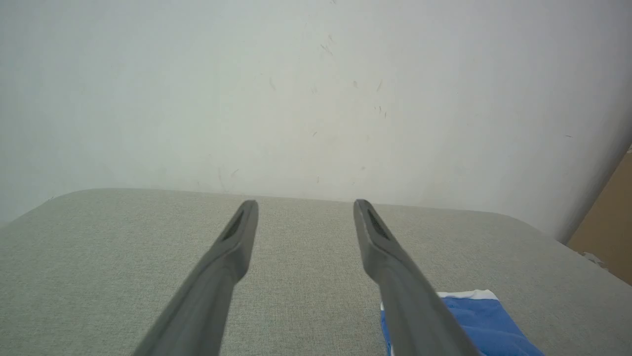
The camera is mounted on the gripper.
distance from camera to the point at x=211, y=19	20.2in
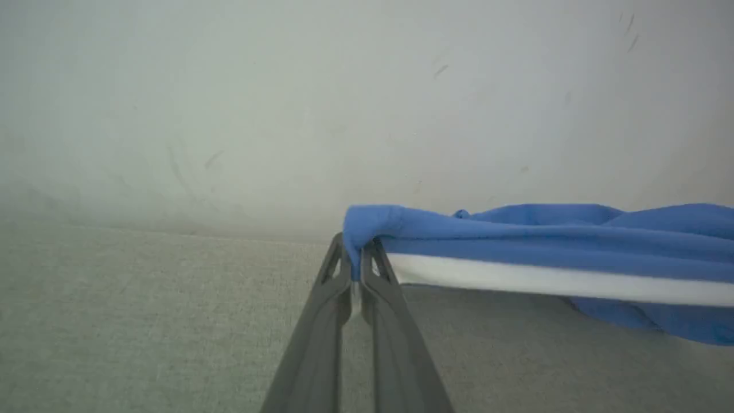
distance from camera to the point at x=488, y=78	10.0in
